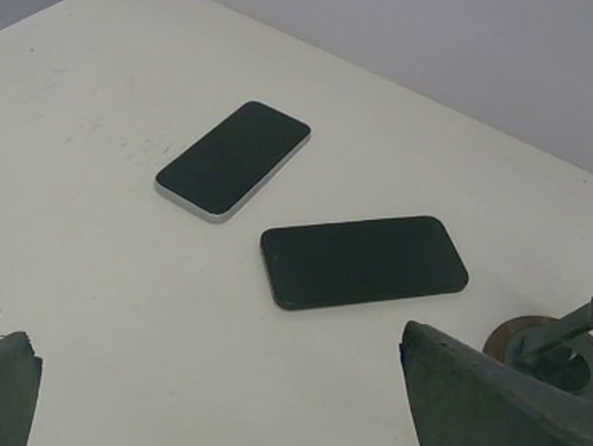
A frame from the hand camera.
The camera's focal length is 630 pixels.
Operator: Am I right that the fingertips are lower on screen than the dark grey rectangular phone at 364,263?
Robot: Yes.
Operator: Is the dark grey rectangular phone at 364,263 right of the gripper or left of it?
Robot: Right, no doubt.
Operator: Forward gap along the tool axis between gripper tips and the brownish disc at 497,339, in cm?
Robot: 15.2 centimetres from the fingertips.
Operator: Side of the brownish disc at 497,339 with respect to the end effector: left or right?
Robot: From what I can see, right.
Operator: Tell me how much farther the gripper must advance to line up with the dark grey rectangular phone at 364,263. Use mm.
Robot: Still 214 millimetres.
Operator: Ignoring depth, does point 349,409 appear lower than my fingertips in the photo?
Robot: Yes.
